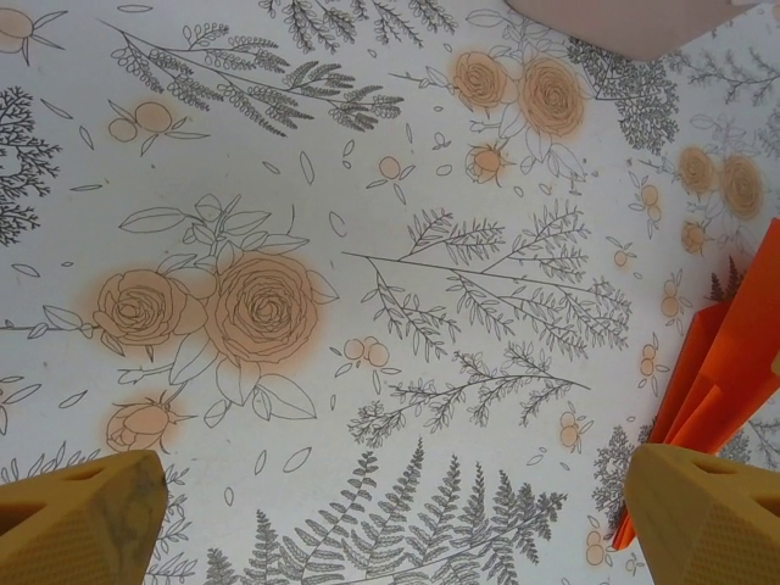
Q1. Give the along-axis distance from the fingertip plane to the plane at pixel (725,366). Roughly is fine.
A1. About 13 centimetres

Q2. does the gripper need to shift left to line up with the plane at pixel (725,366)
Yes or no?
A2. No

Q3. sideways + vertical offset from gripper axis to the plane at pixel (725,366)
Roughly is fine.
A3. Right by 17 centimetres, down by 7 centimetres

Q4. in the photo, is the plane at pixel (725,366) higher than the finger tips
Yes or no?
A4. Yes

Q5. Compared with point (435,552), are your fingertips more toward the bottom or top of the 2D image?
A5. Top

